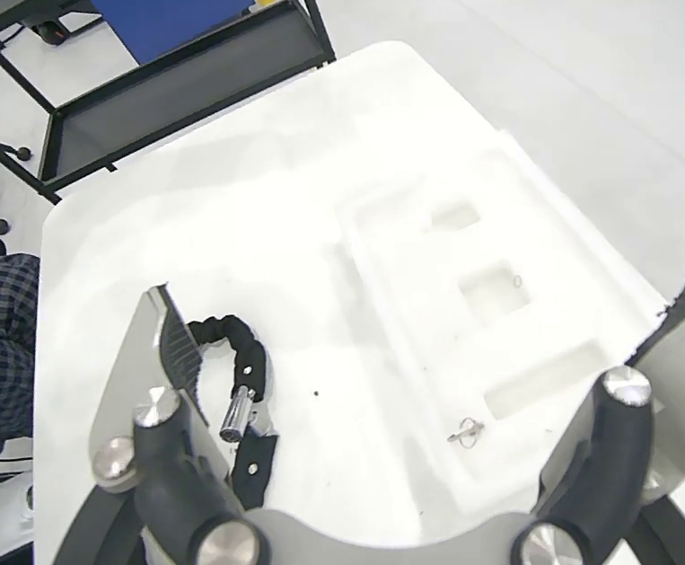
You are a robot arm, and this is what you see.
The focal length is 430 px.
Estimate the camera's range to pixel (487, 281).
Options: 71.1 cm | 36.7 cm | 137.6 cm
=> 36.7 cm
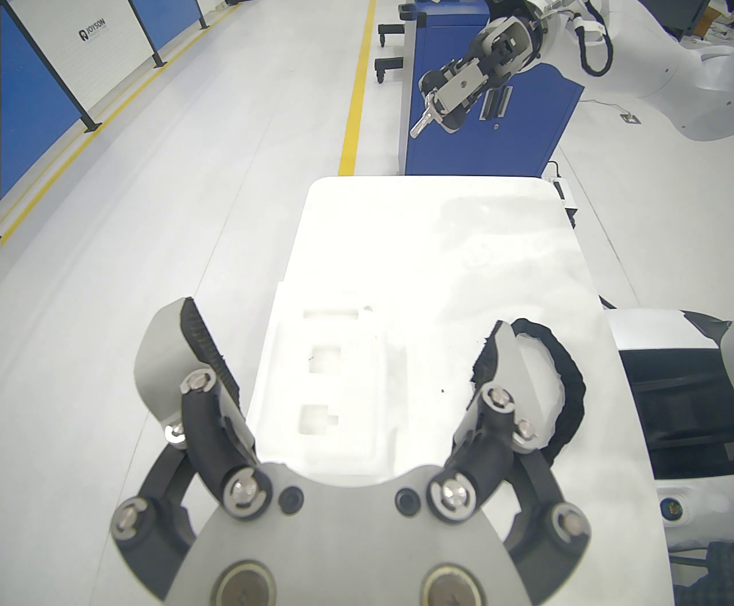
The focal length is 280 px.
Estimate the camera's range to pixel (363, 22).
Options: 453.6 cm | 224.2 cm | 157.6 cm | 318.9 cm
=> 318.9 cm
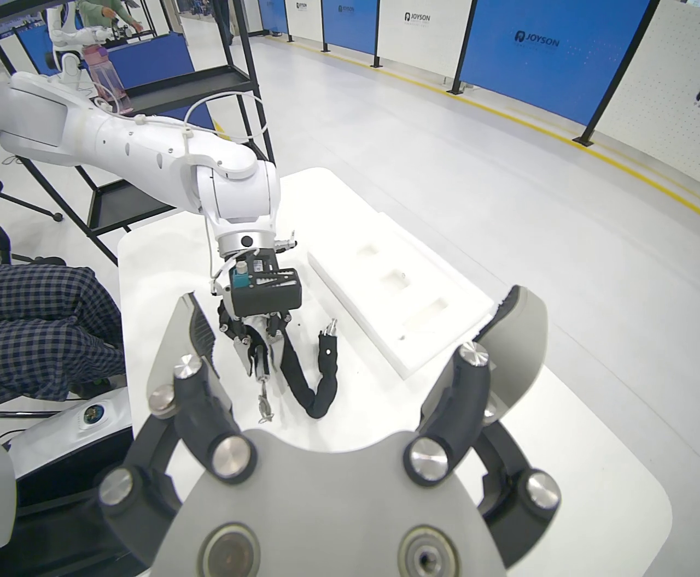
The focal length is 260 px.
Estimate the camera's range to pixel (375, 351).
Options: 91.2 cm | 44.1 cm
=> 44.1 cm
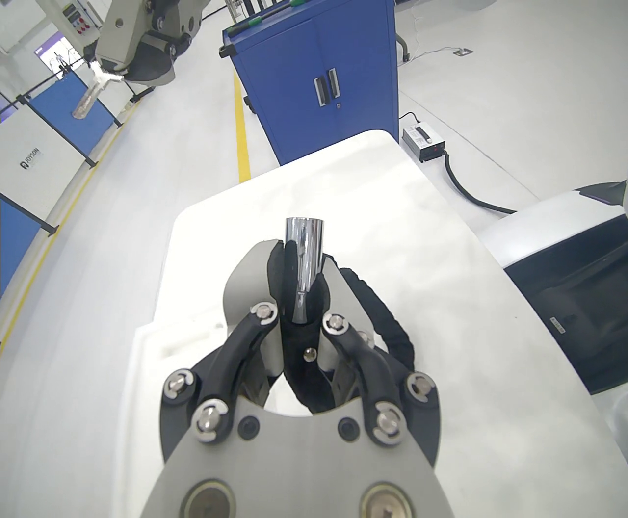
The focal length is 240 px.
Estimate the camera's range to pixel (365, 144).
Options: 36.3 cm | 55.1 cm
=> 55.1 cm
